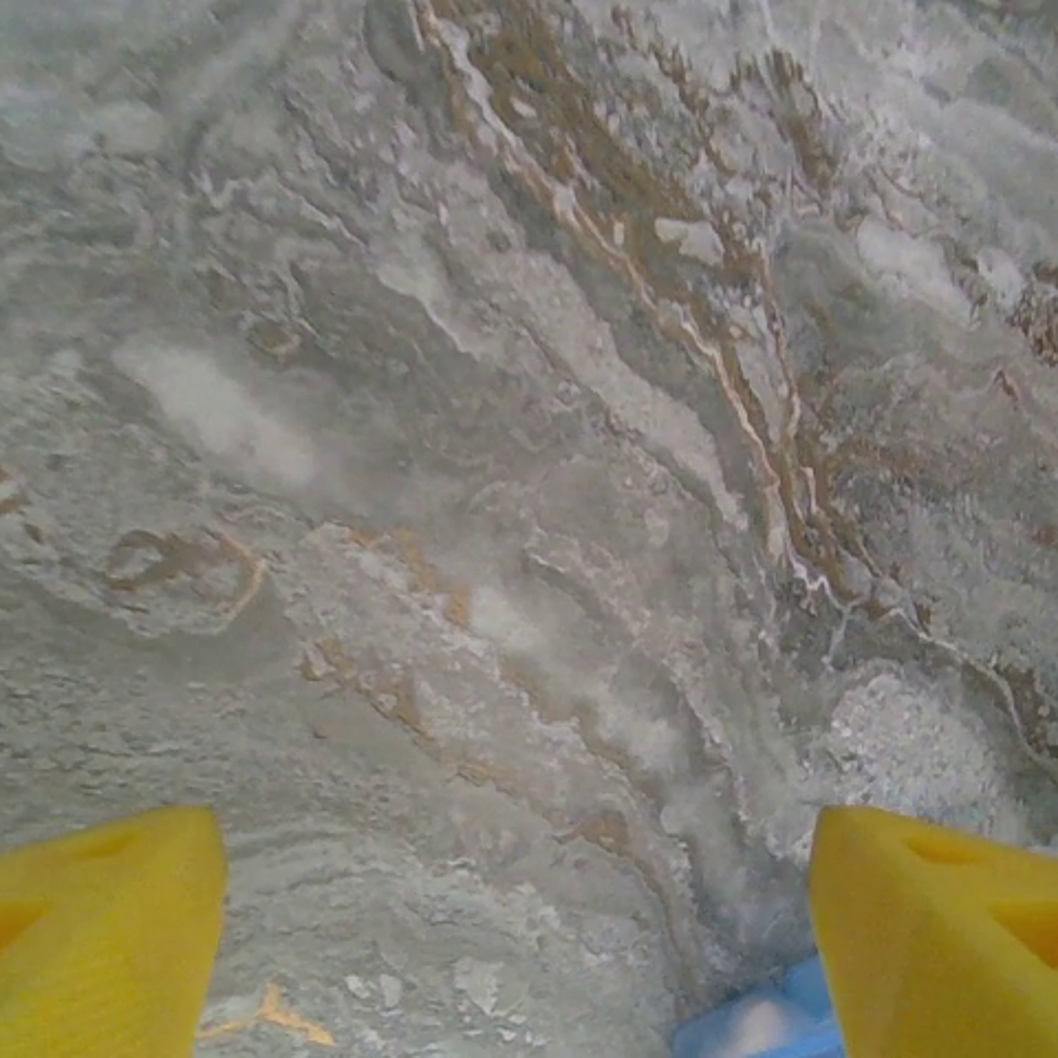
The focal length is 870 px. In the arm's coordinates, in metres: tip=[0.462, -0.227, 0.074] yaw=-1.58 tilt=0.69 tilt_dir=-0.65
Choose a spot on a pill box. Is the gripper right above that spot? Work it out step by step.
Pill box: at (761, 1028)
Spot straight below the gripper: (372, 772)
Offset right in the image ≈ 0.075 m
Offset up in the image ≈ -0.053 m
Image right, in the arm's axes = (cos(yaw), sin(yaw)) = (cos(-1.58), sin(-1.58)) = (-0.009, -1.000)
Image up, in the arm's axes = (-sin(yaw), cos(yaw)) = (1.000, -0.009)
Move = offset right × image right + offset up × image up = 0.075 × (-0.009, -1.000) + (-0.053) × (1.000, -0.009) = (-0.054, -0.075) m
Target = tip + move = (0.462, -0.227) + (-0.054, -0.075) = (0.408, -0.302) m
Distance to move = √((-0.054)² + (-0.075)²) = 0.092 m
Lined up (within 0.02 m)? 0.092 ≥ 0.02, so no
